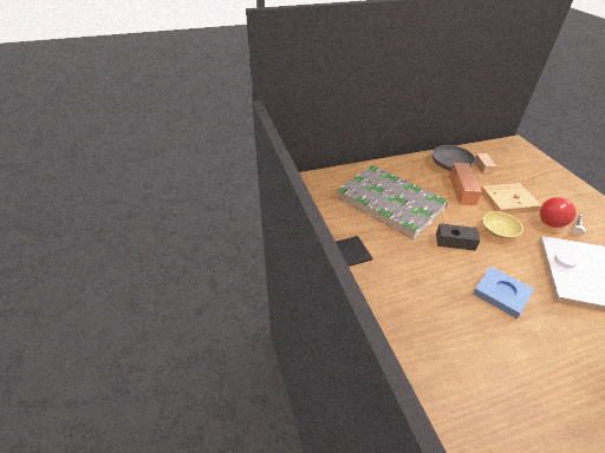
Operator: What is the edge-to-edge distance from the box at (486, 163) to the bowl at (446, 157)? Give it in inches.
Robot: 0.5 in
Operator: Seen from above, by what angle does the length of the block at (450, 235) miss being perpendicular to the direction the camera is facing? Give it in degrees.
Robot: 9°
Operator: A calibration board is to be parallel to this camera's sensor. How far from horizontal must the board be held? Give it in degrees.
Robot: 47°
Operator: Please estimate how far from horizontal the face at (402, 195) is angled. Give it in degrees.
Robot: 0°
